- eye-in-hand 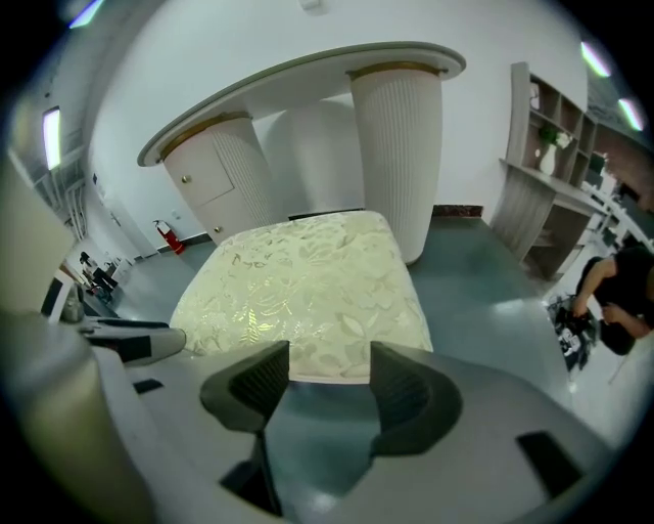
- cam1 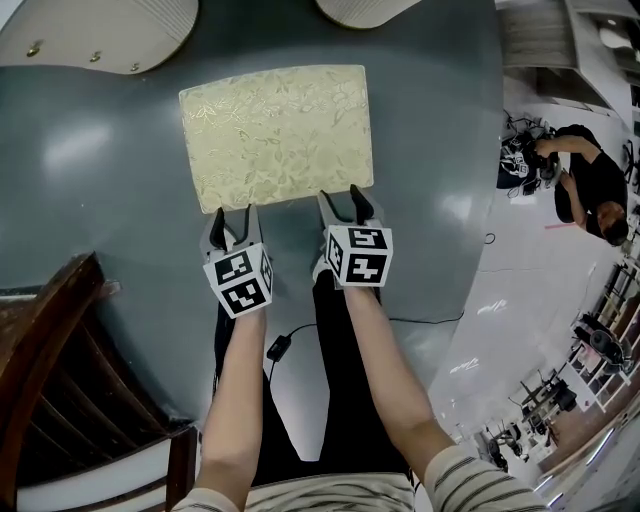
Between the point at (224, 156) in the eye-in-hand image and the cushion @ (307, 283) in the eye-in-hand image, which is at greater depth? Of the pair the point at (224, 156) in the eye-in-hand image and the cushion @ (307, 283) in the eye-in-hand image, the one farther out is the point at (224, 156) in the eye-in-hand image.
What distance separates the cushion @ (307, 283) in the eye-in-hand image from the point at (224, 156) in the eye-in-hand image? The distance of the cushion @ (307, 283) in the eye-in-hand image from the point at (224, 156) in the eye-in-hand image is about 54.8 centimetres.
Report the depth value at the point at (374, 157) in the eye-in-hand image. The point at (374, 157) in the eye-in-hand image sits 41.5 centimetres from the camera.
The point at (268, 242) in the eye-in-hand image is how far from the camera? The depth of the point at (268, 242) in the eye-in-hand image is 16.5 centimetres.
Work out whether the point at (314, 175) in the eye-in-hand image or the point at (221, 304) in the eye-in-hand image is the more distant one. Given the point at (314, 175) in the eye-in-hand image and the point at (221, 304) in the eye-in-hand image, the farther one from the lens is the point at (314, 175) in the eye-in-hand image.
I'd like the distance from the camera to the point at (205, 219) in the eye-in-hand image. The point at (205, 219) in the eye-in-hand image has a depth from the camera of 48.8 centimetres.
